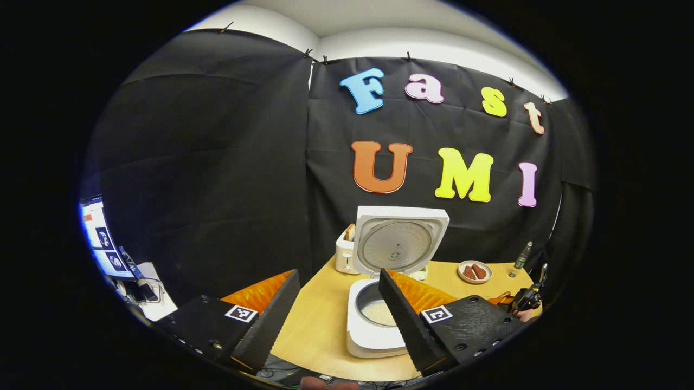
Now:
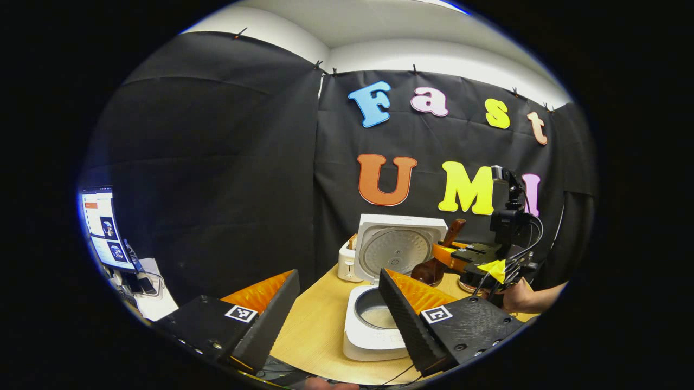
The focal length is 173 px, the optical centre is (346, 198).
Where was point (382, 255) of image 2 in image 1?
[382, 248]
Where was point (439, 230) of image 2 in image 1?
[440, 221]
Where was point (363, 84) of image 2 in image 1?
[355, 71]
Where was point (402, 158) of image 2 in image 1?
[397, 144]
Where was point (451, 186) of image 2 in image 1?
[447, 172]
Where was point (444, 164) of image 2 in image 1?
[441, 151]
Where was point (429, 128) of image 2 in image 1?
[424, 114]
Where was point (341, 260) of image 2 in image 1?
[339, 252]
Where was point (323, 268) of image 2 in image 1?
[321, 261]
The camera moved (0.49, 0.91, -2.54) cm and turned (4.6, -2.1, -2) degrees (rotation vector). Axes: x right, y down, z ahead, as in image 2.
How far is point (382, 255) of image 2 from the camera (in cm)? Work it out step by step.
Same point in image 1: (382, 248)
Lens distortion: too large to triangulate
Estimated depth ≈ 41.9 cm
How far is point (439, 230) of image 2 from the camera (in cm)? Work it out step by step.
Same point in image 1: (440, 221)
Lens distortion: too large to triangulate
Estimated depth ≈ 37.1 cm
